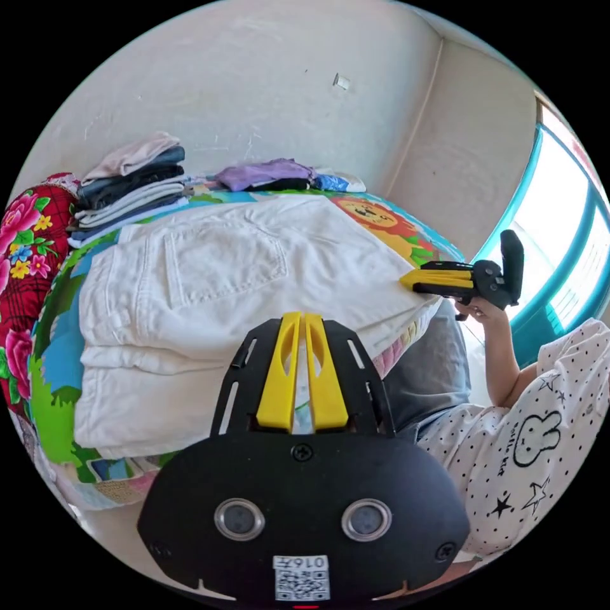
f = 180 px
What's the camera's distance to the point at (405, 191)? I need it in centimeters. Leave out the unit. 167.1
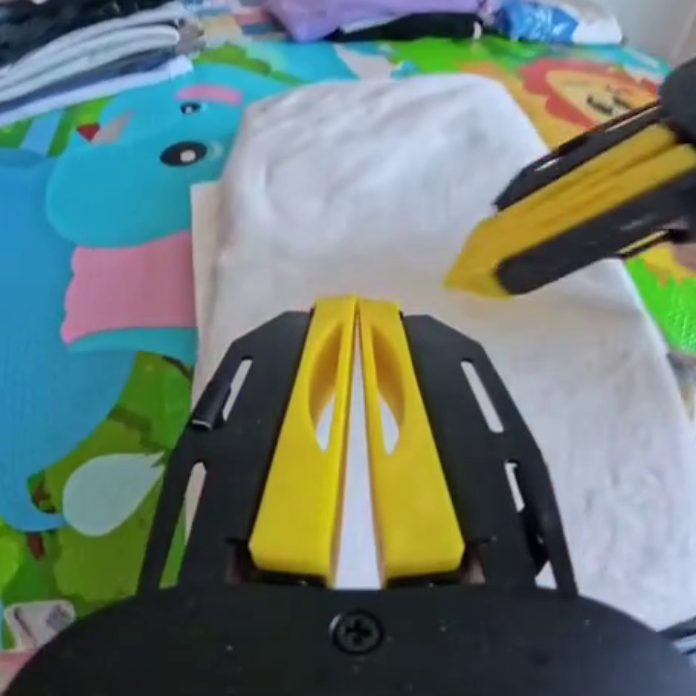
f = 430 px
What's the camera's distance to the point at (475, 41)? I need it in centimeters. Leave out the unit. 76.1
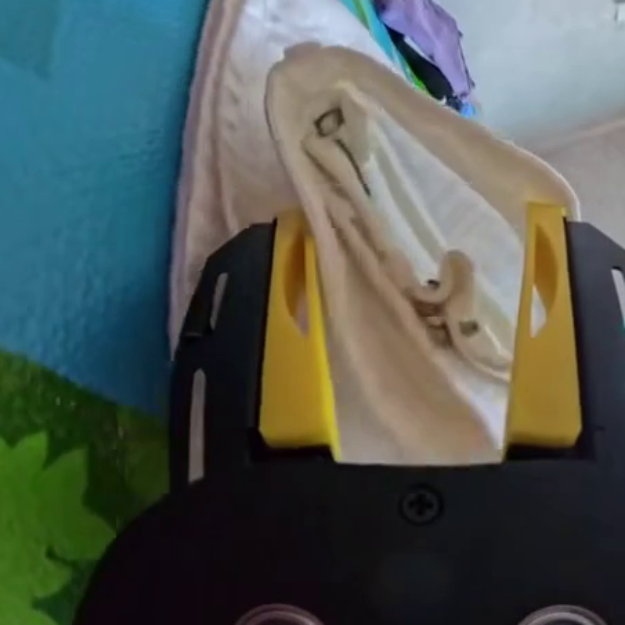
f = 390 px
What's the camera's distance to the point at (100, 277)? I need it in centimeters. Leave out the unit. 16.7
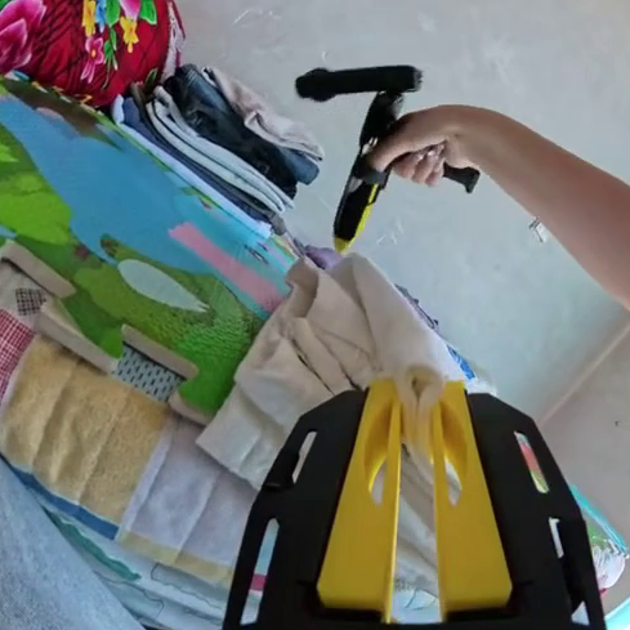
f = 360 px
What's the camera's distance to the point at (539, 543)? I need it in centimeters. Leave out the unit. 5.2
